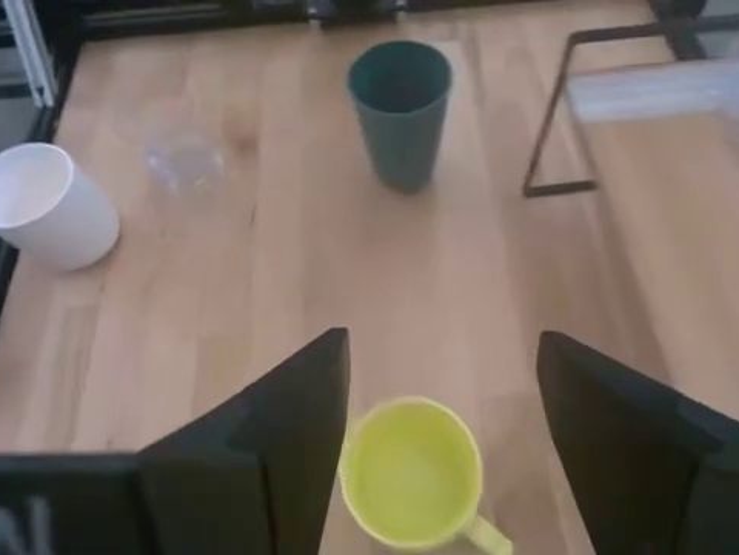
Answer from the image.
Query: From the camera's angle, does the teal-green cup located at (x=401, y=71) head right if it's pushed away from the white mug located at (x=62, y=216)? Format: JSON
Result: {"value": "yes"}
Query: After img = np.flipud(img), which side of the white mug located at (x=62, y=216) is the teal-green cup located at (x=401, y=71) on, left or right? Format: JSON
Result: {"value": "right"}
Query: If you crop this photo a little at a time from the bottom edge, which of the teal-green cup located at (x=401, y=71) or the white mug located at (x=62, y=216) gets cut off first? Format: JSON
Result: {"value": "the white mug"}
